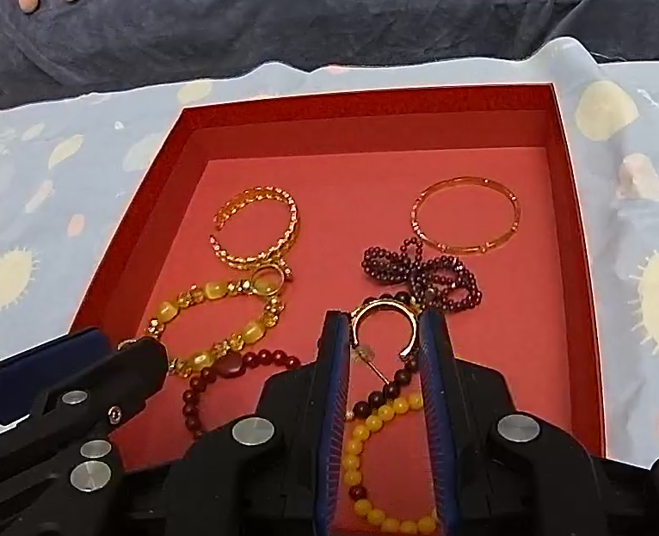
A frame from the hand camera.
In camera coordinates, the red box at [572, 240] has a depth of 228 millimetres.
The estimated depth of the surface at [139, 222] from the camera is 301 millimetres.
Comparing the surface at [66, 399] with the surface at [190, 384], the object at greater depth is the surface at [190, 384].
